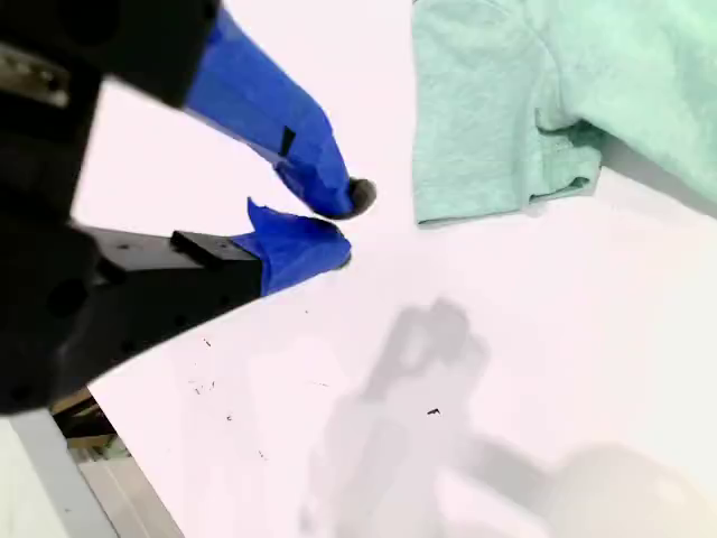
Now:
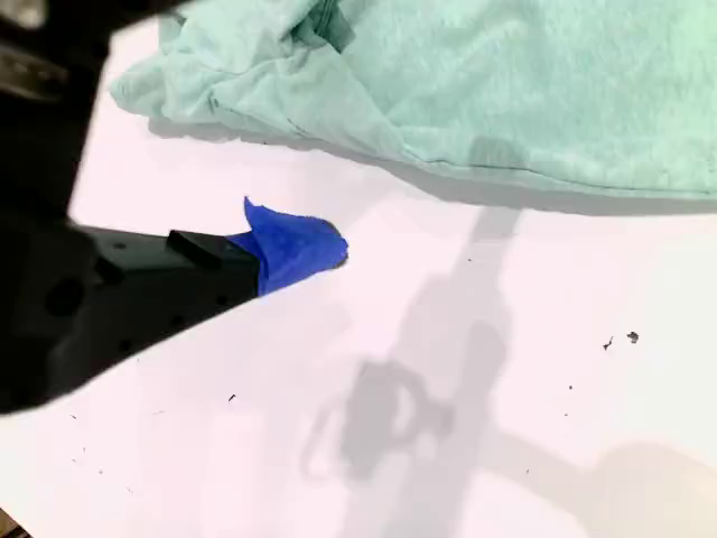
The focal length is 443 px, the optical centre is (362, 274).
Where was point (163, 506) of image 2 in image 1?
[301, 493]
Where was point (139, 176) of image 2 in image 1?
[362, 53]
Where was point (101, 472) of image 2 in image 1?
[225, 419]
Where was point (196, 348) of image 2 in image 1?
[399, 317]
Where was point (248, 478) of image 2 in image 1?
[438, 512]
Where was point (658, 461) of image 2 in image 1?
out of view
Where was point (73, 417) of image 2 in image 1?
[200, 343]
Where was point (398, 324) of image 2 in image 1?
out of view
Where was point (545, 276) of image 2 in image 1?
out of view
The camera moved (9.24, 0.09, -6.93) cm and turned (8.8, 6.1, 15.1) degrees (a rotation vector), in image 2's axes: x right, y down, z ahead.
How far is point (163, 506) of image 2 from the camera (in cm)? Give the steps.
In image 1: (301, 493)
Lens distortion: small
Corrected for the turn = (301, 493) rotated by (-8.8, -6.1, -15.1) degrees = (320, 605)
Parallax in x = 320 - 163 = 157 px
Pixels from centre = 320 - 362 = -42 px
Depth = (focal length · move right - pixels from centre · move ahead) / parallax = (443 · 9.24 - (-42) · (-6.93)) / 157 = (4093.32 - 291.06) / 157 = 3802.26 / 157 = 24.2 cm
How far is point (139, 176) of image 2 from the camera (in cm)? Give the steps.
In image 1: (362, 53)
Lens distortion: small
Corrected for the turn = (362, 53) rotated by (-8.8, -6.1, -15.1) degrees = (270, 143)
Parallax in x = 270 - 139 = 131 px
Pixels from centre = 270 - 362 = -92 px
Depth = (focal length · move right - pixels from centre · move ahead) / parallax = (443 · 9.24 - (-92) · (-6.93)) / 131 = (4093.32 - 637.56) / 131 = 3455.76 / 131 = 26.4 cm
